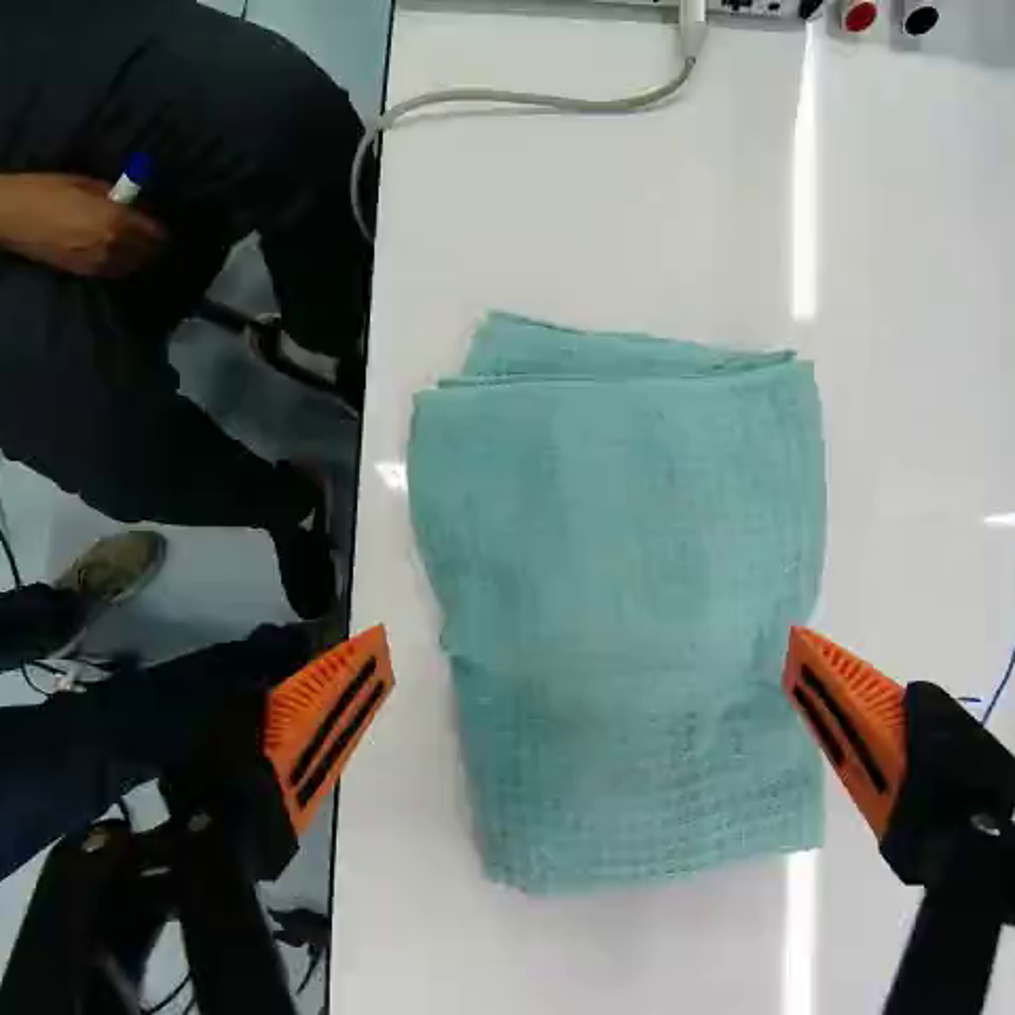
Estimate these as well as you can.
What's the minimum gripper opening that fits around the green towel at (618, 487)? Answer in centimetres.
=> 16.8
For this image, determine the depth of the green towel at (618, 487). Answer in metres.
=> 0.227
